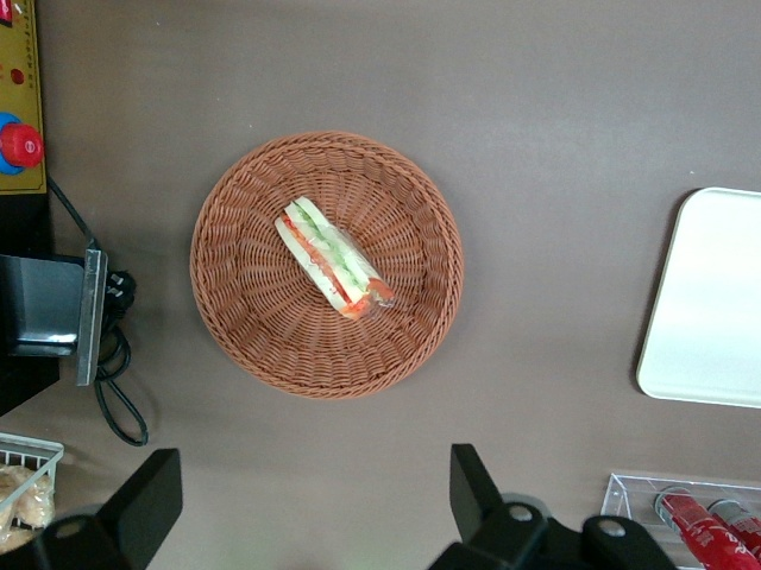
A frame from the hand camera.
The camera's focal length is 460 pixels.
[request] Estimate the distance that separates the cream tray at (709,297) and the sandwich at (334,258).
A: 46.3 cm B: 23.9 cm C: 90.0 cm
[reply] A
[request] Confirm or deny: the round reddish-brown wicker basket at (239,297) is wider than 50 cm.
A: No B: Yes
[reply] A
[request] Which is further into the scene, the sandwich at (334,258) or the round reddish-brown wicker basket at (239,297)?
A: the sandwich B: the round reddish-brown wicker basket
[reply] B
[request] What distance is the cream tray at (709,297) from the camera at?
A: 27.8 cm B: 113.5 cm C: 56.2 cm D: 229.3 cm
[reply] C
